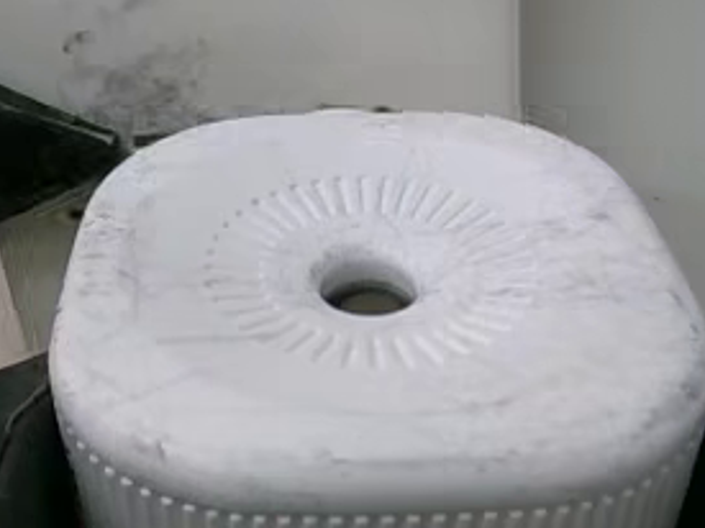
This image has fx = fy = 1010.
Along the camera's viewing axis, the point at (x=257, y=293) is 3.4 inches out.
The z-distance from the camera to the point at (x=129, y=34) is 5.4 inches.
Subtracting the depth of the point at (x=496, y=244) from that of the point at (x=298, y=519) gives -1.0 inches.
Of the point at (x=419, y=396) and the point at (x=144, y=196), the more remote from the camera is the point at (x=144, y=196).
